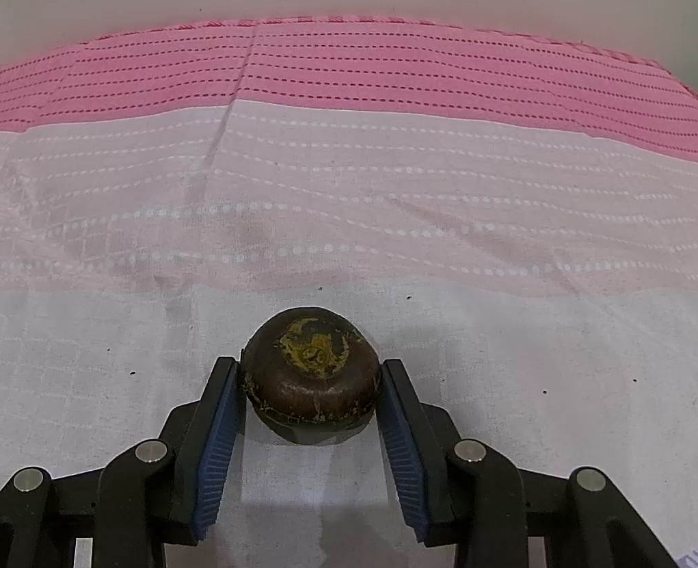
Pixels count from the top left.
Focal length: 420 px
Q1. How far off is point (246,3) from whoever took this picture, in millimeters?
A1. About 285 millimeters

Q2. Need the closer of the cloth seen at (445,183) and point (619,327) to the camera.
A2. Point (619,327)

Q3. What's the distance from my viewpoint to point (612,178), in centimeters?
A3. About 20.9 centimeters

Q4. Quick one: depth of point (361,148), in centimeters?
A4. About 19.7 centimeters

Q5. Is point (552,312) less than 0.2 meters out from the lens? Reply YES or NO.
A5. YES

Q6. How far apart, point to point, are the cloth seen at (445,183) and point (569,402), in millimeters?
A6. About 109 millimeters

